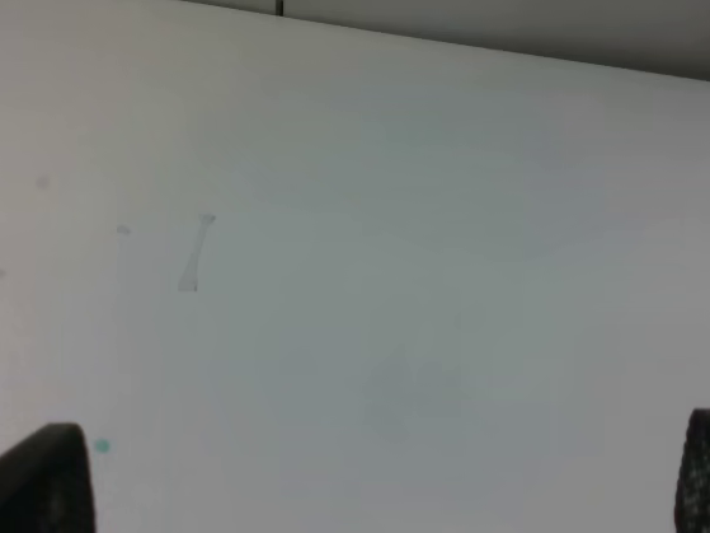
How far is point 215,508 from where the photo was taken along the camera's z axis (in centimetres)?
38.3

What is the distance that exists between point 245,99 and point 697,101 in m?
0.386

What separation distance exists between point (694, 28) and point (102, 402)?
22.00 inches

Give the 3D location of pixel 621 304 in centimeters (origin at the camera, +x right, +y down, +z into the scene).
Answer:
(17.4, 2.5, 50.5)

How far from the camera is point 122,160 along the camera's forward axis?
0.528 meters

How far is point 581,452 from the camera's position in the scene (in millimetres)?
429

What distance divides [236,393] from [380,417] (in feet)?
0.263

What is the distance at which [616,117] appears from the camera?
0.639 m

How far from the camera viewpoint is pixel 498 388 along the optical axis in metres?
0.450

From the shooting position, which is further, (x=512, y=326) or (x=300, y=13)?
(x=300, y=13)

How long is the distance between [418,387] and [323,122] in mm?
237

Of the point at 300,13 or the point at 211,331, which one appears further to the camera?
the point at 300,13

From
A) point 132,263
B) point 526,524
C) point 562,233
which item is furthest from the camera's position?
point 562,233

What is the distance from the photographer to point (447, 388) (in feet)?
1.460

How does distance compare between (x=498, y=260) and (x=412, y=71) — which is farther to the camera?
(x=412, y=71)

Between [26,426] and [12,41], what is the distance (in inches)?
13.12

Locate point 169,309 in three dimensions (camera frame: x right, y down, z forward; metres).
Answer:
(-0.107, 0.025, 0.447)

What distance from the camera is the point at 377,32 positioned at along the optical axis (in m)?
0.673

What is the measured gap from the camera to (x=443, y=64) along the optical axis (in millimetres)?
657

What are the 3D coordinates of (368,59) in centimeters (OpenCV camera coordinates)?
(1.2, -17.2, 64.6)

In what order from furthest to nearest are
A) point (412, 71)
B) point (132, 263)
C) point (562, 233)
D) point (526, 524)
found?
point (412, 71) → point (562, 233) → point (132, 263) → point (526, 524)

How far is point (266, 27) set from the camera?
2.153 ft

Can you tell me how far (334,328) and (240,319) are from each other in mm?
56
